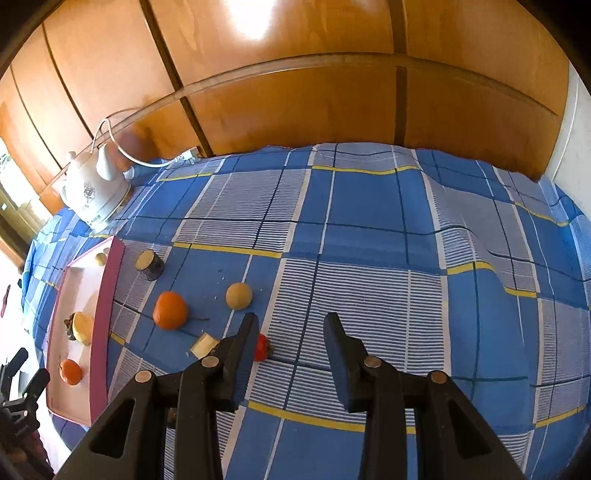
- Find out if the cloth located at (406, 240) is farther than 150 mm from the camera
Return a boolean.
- true
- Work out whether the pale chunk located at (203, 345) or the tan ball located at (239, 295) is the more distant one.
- the tan ball
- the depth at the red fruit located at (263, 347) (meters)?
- around 0.175 m
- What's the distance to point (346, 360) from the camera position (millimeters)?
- around 78 mm
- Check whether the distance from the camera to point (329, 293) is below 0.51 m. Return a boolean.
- true
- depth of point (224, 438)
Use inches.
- around 5.8 in
